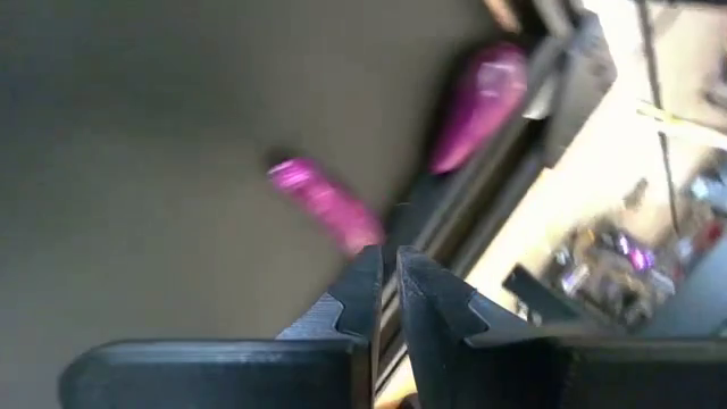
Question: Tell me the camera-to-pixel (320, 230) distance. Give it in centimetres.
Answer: about 15.7cm

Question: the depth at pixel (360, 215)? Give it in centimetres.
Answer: about 15.4cm

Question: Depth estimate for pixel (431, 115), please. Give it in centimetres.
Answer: about 15.9cm

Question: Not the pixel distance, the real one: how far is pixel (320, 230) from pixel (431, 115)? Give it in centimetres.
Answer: about 6.8cm

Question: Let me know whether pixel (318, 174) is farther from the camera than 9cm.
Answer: yes

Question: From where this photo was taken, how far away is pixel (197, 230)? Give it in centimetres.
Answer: about 12.4cm

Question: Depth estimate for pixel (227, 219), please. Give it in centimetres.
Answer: about 12.8cm

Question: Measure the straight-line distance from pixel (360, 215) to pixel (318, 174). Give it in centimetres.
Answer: about 2.7cm

